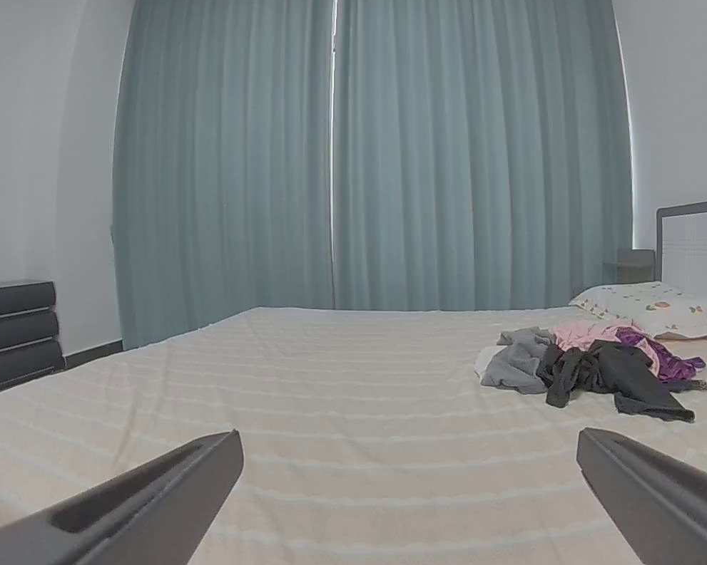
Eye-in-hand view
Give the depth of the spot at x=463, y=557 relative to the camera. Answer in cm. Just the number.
30.8

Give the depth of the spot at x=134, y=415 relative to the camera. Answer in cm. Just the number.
62.7

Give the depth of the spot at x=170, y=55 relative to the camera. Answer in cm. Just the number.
219.6

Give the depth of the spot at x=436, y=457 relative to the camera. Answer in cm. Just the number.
49.7

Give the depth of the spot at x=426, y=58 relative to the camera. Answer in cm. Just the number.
182.1

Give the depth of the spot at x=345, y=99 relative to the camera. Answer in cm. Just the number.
195.1

